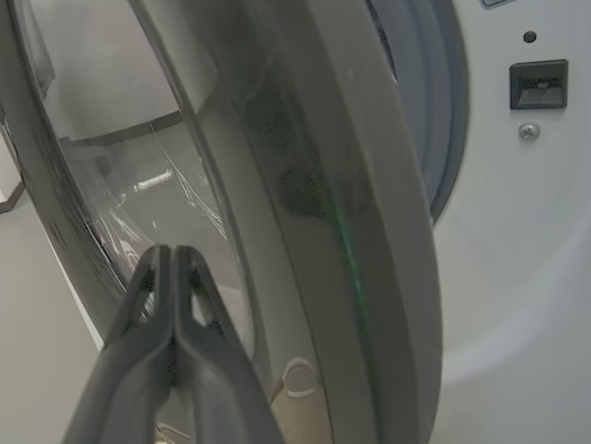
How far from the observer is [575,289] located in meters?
0.27

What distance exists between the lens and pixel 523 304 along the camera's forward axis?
11.56 inches

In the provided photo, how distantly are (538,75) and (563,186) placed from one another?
0.172ft

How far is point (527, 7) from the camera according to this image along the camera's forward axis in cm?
23.0

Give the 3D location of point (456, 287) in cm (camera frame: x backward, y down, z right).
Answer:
(-32.2, 3.6, 8.8)

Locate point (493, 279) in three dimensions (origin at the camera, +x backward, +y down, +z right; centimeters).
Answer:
(-30.4, 2.9, 10.2)

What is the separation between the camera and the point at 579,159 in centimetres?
25.0

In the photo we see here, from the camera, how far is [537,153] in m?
0.26

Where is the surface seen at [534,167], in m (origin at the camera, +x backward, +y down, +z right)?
(-0.265, -0.027, 0.108)

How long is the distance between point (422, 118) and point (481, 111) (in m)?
0.03

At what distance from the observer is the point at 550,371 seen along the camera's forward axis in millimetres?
300

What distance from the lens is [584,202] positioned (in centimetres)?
25.4

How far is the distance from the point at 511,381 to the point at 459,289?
0.05m

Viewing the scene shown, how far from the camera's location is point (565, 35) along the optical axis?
229 mm

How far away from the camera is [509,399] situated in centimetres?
32.4

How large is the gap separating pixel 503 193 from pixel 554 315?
6.3cm
